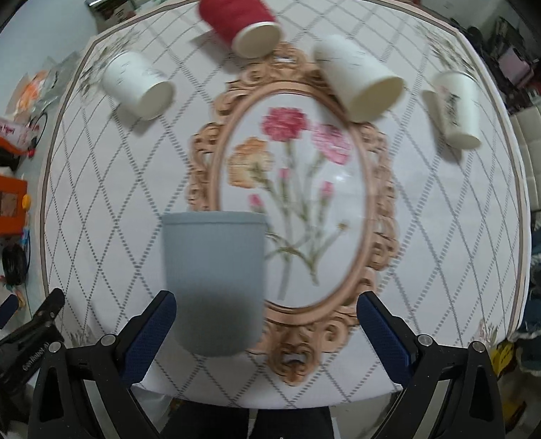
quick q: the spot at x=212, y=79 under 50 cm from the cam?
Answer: Yes
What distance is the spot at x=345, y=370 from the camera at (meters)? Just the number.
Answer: 0.192
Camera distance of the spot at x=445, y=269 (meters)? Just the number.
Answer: 0.194
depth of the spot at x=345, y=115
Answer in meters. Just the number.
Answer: 0.213
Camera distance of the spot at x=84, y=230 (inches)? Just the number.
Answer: 8.7
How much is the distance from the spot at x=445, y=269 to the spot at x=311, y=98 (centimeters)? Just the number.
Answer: 25.1
